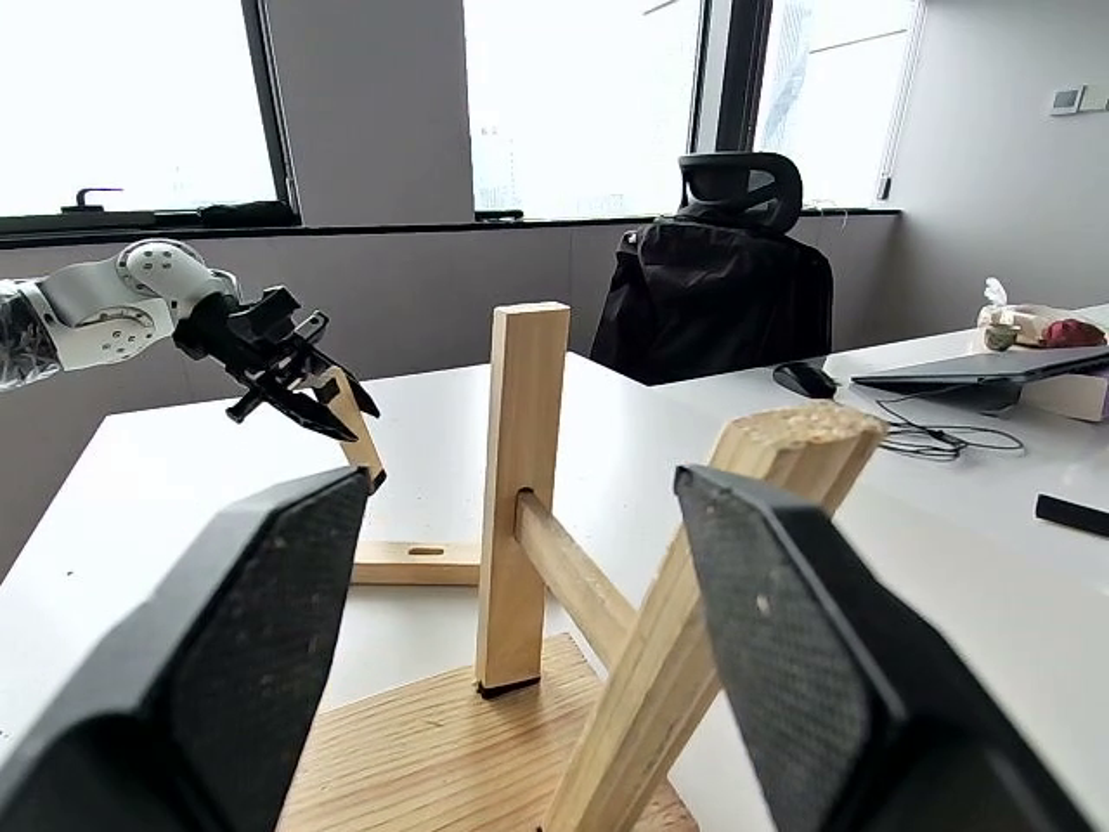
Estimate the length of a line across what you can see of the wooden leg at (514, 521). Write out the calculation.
Real size ≈ 21.6 cm
Opposite edges: (500, 690), (532, 305)
Size in the image = √((532 - 500)² + (690 - 305)²) = 386 px
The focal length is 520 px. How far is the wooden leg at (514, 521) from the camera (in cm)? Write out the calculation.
Distance from the camera = focal length · real size / size in the image = 520 · 21.6 / 386 = 29.1 cm
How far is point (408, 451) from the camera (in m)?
0.64
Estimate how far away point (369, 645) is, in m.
0.37
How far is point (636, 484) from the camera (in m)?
0.56
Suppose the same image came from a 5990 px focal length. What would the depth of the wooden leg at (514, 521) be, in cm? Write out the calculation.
Distance from the camera = focal length · real size / size in the image = 5990 · 21.6 / 386 = 335.2 cm
